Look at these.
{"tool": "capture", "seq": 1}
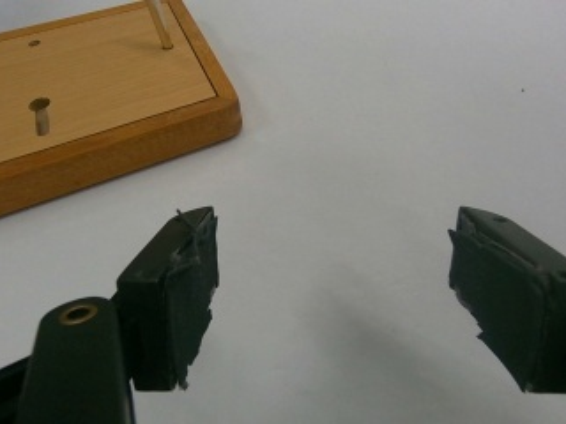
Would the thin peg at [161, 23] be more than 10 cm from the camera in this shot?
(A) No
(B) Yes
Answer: (B)
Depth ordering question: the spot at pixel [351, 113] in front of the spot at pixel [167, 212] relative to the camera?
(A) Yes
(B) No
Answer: (B)
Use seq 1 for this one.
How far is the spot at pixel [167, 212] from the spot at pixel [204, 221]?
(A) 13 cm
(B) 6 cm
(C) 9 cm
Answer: (C)
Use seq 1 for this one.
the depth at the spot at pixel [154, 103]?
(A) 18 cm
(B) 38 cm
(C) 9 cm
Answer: (A)
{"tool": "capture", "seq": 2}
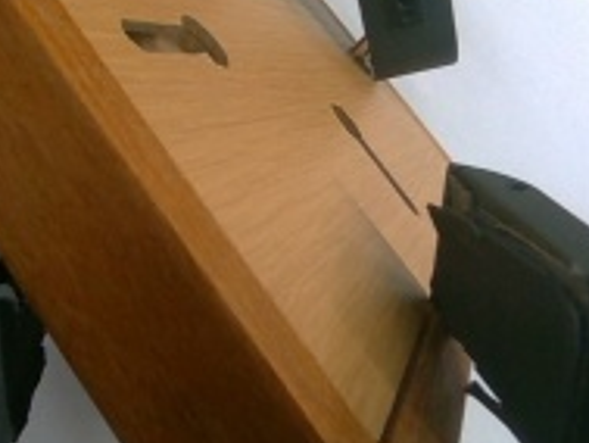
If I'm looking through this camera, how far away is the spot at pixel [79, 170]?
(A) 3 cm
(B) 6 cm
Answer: (B)
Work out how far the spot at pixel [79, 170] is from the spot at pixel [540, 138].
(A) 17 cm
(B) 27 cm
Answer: (B)
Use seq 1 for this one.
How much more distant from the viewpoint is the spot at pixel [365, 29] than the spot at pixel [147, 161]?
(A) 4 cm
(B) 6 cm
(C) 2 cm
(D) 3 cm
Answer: (B)
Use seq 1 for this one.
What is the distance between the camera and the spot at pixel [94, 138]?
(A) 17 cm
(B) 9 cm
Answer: (A)
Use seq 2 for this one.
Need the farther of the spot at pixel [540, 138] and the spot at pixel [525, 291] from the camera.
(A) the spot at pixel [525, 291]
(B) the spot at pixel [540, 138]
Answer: (B)
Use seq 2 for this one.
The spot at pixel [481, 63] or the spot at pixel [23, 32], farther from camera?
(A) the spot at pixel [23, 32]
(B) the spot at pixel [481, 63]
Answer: (B)
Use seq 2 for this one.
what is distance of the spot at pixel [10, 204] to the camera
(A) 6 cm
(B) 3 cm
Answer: (A)
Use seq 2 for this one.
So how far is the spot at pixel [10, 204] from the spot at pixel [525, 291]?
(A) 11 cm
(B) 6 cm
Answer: (B)
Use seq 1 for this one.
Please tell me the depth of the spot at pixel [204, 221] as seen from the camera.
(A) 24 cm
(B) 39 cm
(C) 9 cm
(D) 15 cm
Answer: (C)
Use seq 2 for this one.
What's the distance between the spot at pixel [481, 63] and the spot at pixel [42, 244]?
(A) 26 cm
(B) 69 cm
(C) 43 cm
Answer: (A)
